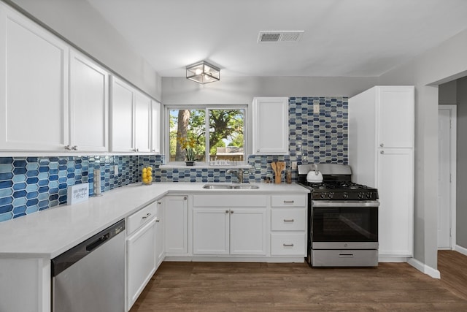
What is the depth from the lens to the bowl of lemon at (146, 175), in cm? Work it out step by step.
Opposite edges: (147, 166), (147, 184)
Actual size across the line of sight ≈ 25.1 cm
Size in the image = 184 − 166 = 18 px
Focal length ≈ 250 px
Depth = focal length × actual size / size in the image = 250 × 25.1 / 18 = 348.6 cm
